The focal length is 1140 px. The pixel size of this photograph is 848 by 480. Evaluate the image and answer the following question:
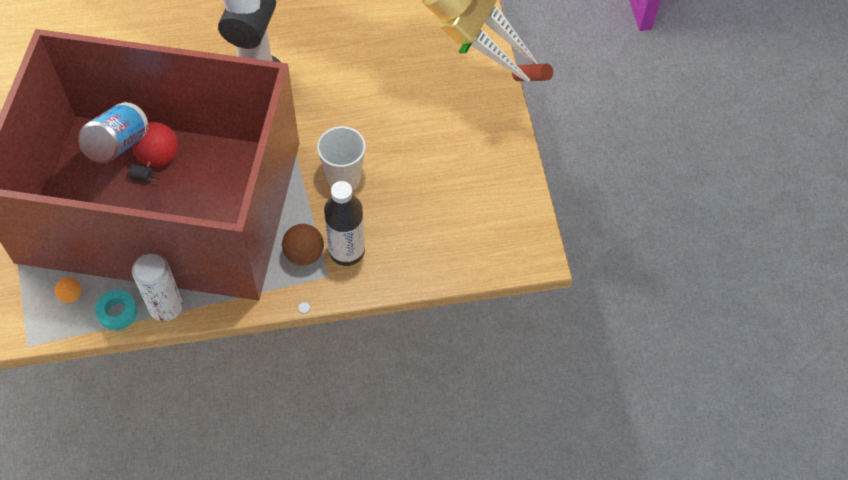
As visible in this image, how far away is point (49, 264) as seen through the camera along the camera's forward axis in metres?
1.792

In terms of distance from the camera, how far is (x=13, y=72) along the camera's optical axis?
6.540ft

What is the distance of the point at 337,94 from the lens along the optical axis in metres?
1.981

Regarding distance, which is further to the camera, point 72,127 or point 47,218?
point 72,127

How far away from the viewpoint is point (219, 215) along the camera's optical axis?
1.856m

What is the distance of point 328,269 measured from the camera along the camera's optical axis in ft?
5.952

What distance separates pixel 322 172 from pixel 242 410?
2.260ft

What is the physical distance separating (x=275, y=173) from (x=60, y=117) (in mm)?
403

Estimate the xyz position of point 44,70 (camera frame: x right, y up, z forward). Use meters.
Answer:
(-0.599, 0.267, 1.793)

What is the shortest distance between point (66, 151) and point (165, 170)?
174 mm

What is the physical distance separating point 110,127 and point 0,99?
1.193ft

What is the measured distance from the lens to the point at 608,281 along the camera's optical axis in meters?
2.524

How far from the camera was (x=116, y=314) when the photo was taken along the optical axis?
1769 mm

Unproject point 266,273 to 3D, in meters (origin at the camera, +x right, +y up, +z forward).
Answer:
(-0.251, -0.053, 1.808)

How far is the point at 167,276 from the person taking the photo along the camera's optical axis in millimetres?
1666

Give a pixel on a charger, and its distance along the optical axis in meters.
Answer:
[142,174], 1.863 meters

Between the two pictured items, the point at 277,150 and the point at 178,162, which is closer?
the point at 277,150

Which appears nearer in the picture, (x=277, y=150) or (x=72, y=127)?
(x=277, y=150)
